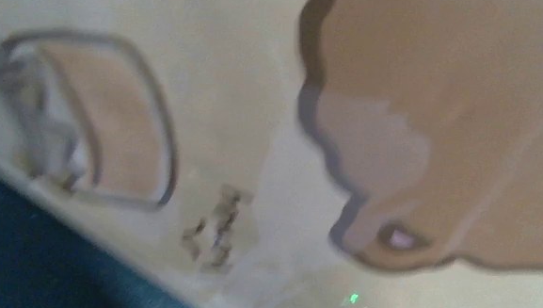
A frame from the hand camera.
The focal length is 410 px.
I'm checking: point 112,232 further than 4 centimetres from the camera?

Yes.

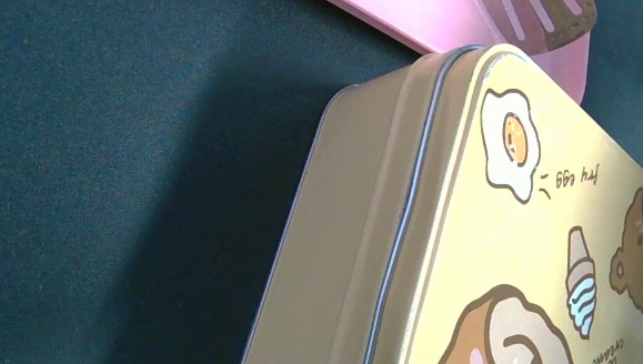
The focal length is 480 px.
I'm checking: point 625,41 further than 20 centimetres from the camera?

Yes.

